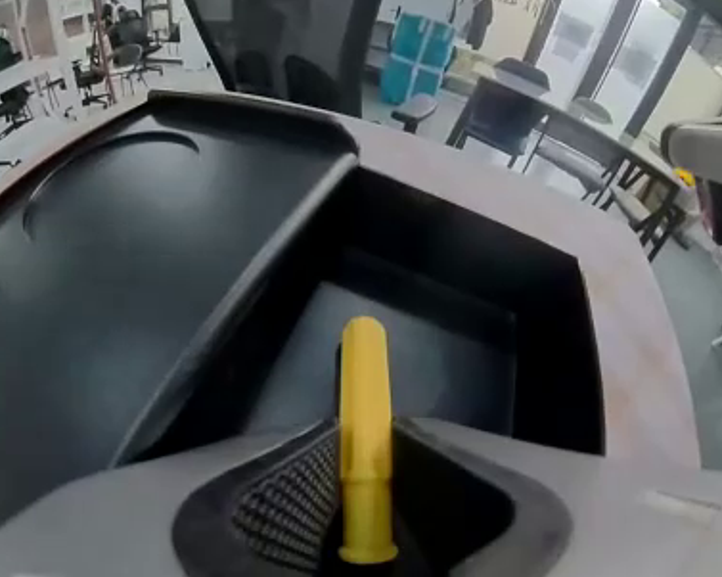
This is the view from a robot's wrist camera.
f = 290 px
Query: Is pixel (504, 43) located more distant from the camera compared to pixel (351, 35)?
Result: yes
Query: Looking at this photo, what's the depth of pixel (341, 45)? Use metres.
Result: roughly 0.43 m
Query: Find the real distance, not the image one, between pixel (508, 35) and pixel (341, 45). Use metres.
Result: roughly 3.85 m
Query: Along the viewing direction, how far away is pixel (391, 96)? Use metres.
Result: roughly 2.70 m
